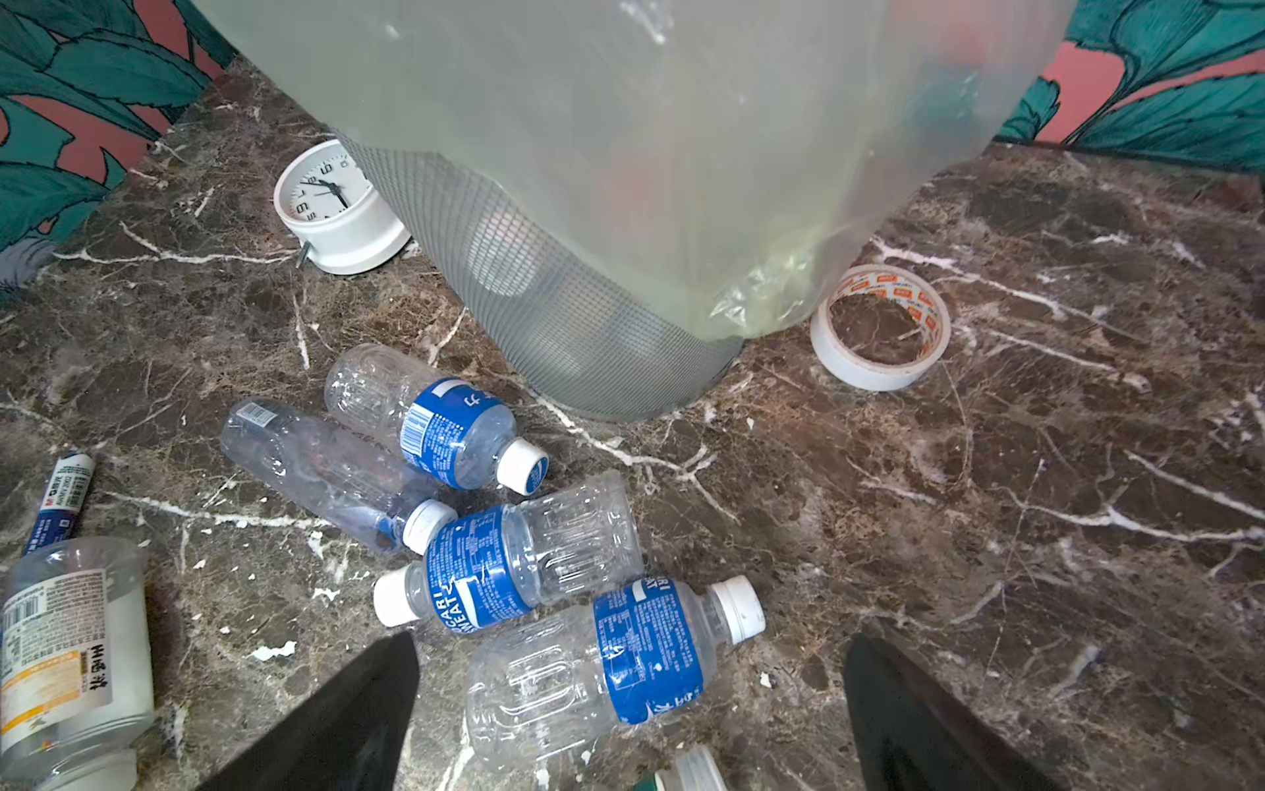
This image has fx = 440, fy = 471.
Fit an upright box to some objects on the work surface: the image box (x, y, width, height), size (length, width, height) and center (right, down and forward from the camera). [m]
1. clear plastic bottle: [325, 343, 223, 153], [0.163, 0.058, 0.064], [-0.131, 0.025, 0.314] m

